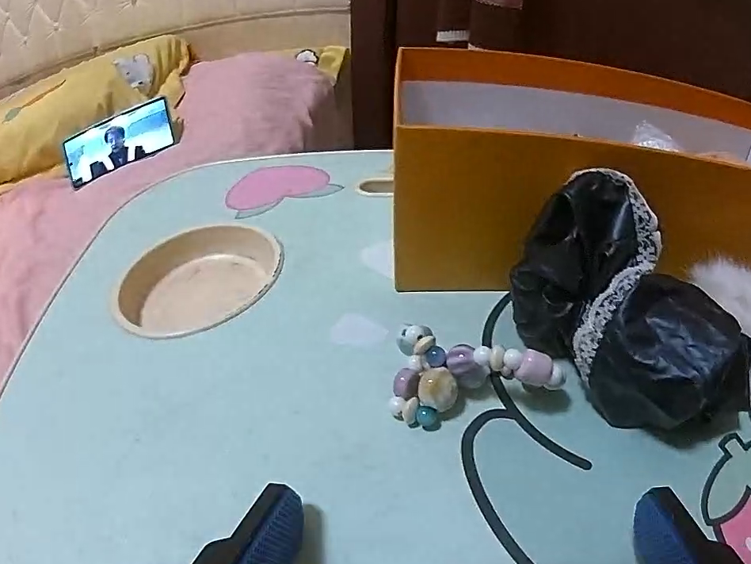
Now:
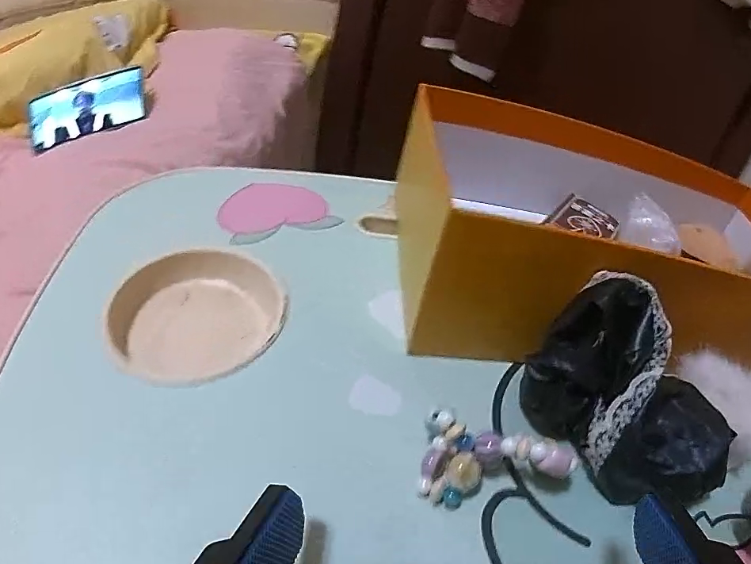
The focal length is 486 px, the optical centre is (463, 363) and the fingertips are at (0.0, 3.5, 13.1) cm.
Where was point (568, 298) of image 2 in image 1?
[542, 203]
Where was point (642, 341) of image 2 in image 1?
[620, 232]
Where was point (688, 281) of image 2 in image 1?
[674, 176]
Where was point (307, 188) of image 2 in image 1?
[310, 165]
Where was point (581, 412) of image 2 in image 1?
[567, 320]
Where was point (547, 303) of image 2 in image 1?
[525, 214]
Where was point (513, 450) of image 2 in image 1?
[486, 359]
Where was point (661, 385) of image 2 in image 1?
[648, 279]
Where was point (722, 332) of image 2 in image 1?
[738, 243]
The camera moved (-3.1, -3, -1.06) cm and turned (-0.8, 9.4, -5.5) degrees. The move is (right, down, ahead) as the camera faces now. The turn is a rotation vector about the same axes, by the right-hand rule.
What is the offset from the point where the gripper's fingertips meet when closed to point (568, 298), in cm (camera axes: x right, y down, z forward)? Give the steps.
Match in image 1: (542, 203)
Lens distortion: small
Corrected for the turn = (542, 203) rotated by (0.8, -9.4, 5.5) degrees = (477, 202)
Shift in y = 202 - 298 = -96 px
Pixels from centre = 202 - 363 = -161 px
Depth = (focal length * move down - pixels from centre * move ahead) / shift = (486 * (-3) - (-161) * (-1.06)) / (-96) = (-1458 - 170.66) / (-96) = -1628.66 / (-96) = 17.0 cm
Right of the camera = (x - centre x) * depth / focal length = (568 - 463) * 17.0 / 486 = 3.7 cm
Down from the camera = (y - centre y) * depth / focal length = (298 - 363) * 17.0 / 486 = -2.3 cm
From the fingertips = (right, down, depth) - fingertips = (3.7, -2.3, 17.0) - (0.0, 3.5, 13.1) = (3.7, -5.8, 3.9) cm
If I closed now, would that point be between the fingertips? no
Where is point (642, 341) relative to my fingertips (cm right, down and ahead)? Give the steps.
Match in image 1: (620, 232)
Lens distortion: small
Corrected for the turn = (620, 232) rotated by (0.8, -9.4, 5.5) degrees = (548, 241)
Shift in y = 241 - 341 = -100 px
Pixels from centre = 241 - 363 = -122 px
Depth = (focal length * move down - pixels from centre * move ahead) / shift = (486 * (-3) - (-122) * (-1.06)) / (-100) = (-1458 - 129.32) / (-100) = -1587.32 / (-100) = 15.9 cm
Right of the camera: about 6.1 cm
Down from the camera: about -0.7 cm
From the fingertips = (right, down, depth) - fingertips = (6.1, -0.7, 15.9) - (0.0, 3.5, 13.1) = (6.1, -4.2, 2.8) cm
If I closed now, would that point be between the fingertips? no
